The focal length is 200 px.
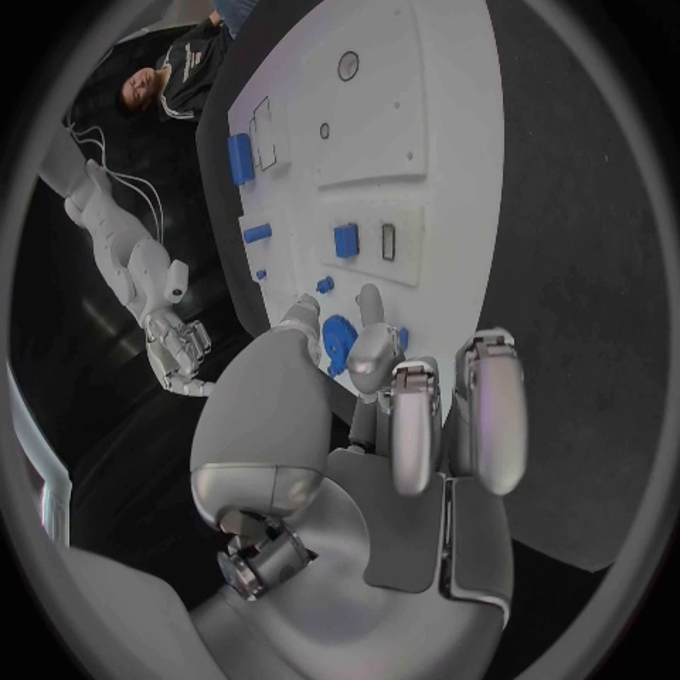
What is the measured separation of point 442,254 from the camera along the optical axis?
4.86 inches

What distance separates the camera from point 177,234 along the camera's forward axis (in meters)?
0.667

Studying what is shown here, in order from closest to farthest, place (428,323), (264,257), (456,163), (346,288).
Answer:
(456,163) < (428,323) < (346,288) < (264,257)

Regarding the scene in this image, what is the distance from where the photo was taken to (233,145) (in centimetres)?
19.0

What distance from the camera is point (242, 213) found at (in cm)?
30.7

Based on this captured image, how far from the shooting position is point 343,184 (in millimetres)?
153

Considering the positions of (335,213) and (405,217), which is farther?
(335,213)

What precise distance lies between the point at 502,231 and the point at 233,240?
480 mm

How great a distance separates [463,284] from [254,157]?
29.0cm

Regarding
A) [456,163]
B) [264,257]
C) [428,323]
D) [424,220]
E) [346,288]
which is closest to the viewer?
[456,163]

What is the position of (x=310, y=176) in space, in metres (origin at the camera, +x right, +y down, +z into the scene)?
(-0.033, -0.137, 0.171)

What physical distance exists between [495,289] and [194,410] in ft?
3.407

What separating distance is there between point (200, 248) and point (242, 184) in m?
0.765

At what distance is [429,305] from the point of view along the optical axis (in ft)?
0.483

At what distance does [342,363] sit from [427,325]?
0.348 feet

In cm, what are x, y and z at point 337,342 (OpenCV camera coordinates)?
(-0.6, 0.1, 22.1)

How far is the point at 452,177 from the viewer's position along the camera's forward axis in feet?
0.314

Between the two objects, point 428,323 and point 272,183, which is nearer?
point 428,323

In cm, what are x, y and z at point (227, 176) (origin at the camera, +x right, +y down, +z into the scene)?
(-23.5, -26.8, 29.5)

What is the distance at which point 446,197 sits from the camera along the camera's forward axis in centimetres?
10.4

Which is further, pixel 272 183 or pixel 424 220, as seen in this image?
pixel 272 183

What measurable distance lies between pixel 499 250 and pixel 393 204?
0.079m

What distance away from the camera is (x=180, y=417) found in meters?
0.682
